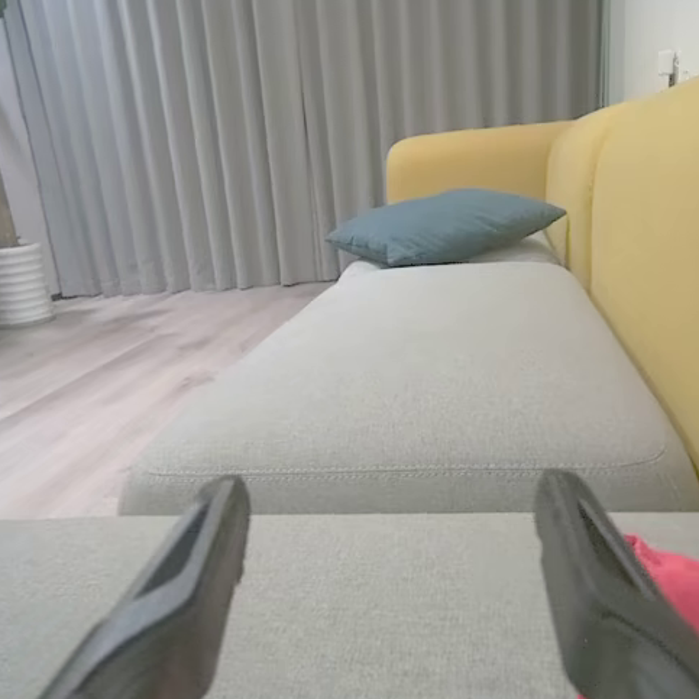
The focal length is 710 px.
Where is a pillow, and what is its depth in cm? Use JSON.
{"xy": [442, 227], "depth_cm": 170.9}
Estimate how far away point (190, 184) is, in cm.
379.0
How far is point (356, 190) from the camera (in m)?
3.702
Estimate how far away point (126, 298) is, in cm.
393.9
